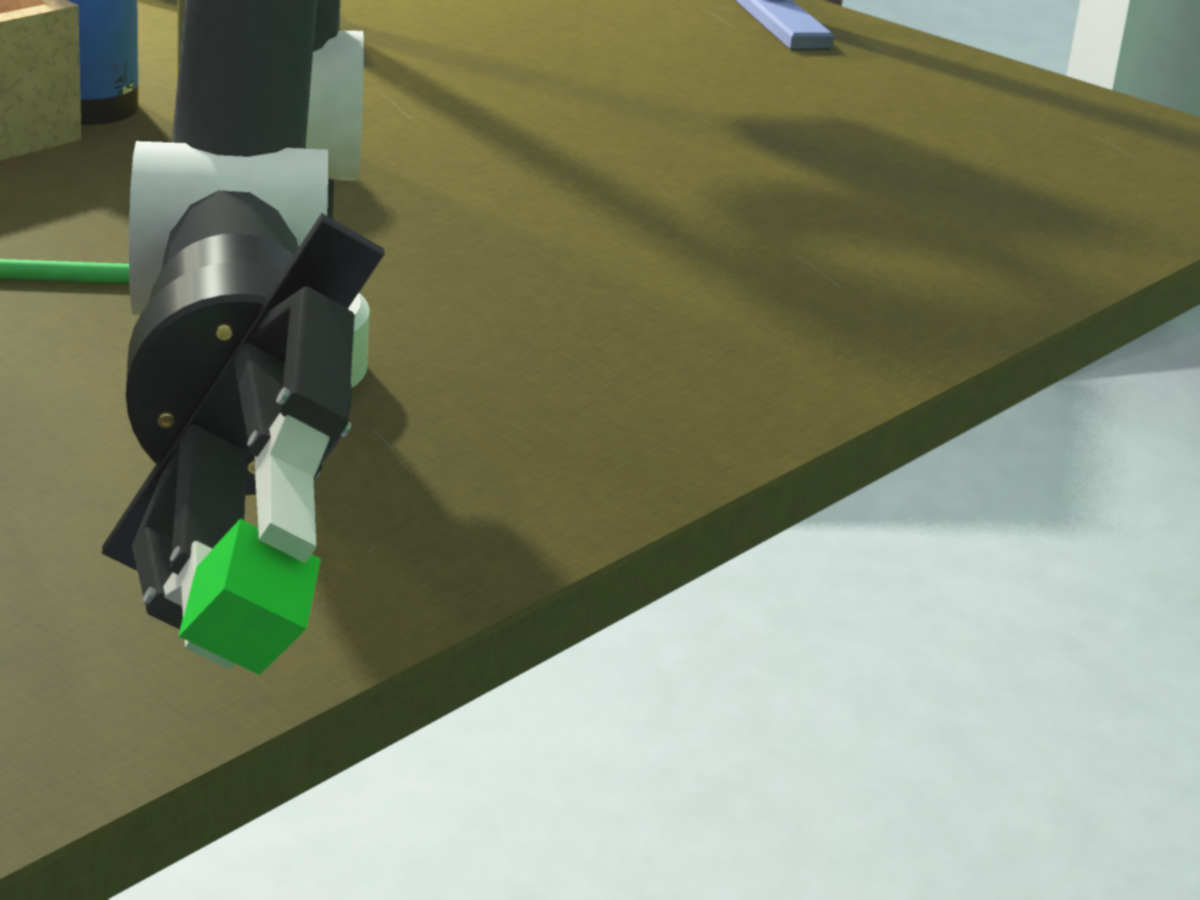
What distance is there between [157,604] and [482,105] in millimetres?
758

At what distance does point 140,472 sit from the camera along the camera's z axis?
0.93 meters

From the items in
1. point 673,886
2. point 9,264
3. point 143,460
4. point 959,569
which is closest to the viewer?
point 143,460

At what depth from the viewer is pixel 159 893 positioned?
6.578 ft

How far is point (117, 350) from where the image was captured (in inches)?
40.33

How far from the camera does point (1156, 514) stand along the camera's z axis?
279.0cm

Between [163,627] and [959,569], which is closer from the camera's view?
[163,627]

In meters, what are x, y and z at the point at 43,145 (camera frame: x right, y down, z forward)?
(-0.298, -0.163, 1.233)

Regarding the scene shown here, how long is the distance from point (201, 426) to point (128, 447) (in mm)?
260

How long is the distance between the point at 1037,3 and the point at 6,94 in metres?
3.83

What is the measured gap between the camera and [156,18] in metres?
1.45

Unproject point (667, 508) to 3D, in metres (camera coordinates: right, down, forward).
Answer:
(0.027, 0.024, 0.937)

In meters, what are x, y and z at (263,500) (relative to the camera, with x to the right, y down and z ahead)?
(-0.088, 0.013, 0.601)

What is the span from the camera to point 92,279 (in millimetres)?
1082

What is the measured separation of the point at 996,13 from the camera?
4666 millimetres

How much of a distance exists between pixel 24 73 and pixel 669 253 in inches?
13.85

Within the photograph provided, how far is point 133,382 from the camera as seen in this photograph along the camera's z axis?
693 millimetres

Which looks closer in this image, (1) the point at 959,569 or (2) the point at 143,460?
(2) the point at 143,460

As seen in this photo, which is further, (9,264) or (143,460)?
(9,264)

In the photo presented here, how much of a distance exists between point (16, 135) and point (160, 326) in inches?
22.58

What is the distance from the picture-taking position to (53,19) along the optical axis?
1.21 m

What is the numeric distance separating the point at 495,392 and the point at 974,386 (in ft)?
0.75

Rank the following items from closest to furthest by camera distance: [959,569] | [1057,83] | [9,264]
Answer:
[9,264]
[1057,83]
[959,569]
